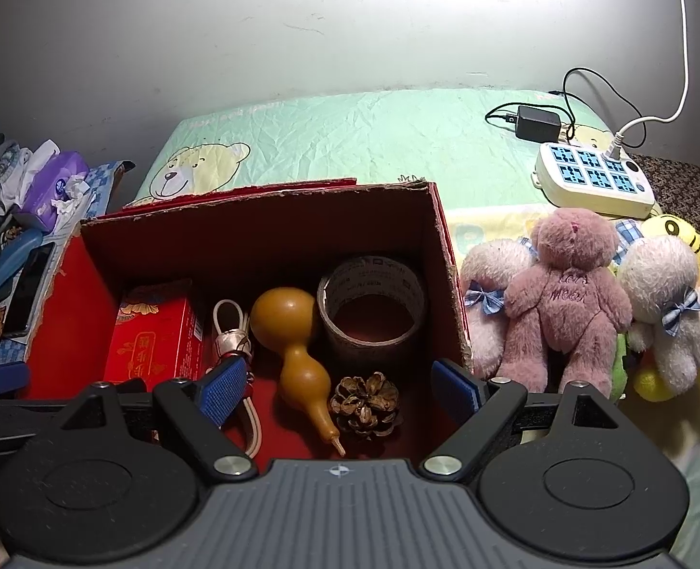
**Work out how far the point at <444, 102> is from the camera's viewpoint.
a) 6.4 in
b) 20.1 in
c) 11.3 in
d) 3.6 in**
b)

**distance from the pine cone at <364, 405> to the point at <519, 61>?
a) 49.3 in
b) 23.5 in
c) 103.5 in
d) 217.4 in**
b)

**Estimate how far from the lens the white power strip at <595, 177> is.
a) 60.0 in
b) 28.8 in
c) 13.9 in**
c)

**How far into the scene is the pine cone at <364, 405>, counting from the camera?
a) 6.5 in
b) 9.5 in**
b)

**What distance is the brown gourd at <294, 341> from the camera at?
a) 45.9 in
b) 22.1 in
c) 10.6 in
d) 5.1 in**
c)

